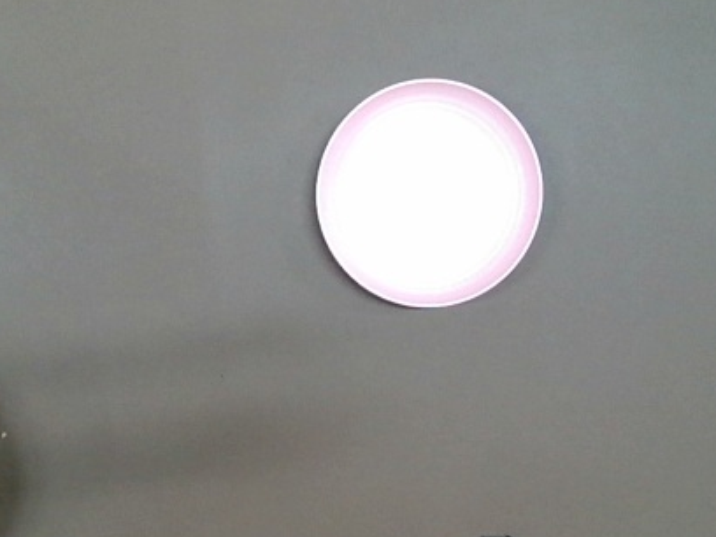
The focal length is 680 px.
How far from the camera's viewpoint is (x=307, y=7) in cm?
60.6

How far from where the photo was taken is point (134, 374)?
618mm

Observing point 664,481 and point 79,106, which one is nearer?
point 79,106

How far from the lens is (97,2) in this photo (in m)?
0.598

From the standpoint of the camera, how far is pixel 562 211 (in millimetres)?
626

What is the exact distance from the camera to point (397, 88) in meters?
0.595

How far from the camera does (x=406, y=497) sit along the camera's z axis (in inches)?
25.02

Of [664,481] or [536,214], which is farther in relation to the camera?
[664,481]

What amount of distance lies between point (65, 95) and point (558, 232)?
0.460m

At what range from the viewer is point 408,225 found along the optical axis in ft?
2.003

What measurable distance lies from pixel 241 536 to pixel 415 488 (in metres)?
0.172

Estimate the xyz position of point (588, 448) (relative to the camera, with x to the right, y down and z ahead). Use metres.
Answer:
(0.216, 0.170, 0.640)

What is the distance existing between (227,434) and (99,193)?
25.0cm

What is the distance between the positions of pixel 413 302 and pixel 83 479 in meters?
0.353

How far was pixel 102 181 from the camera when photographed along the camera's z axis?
60.7 centimetres

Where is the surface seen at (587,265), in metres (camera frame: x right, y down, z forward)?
(0.208, -0.002, 0.630)

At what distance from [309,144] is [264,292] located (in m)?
0.139

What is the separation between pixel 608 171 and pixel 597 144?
2.6 centimetres

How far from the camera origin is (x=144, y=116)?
605mm

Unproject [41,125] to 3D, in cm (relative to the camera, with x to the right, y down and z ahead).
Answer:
(-28.5, -12.8, 60.2)
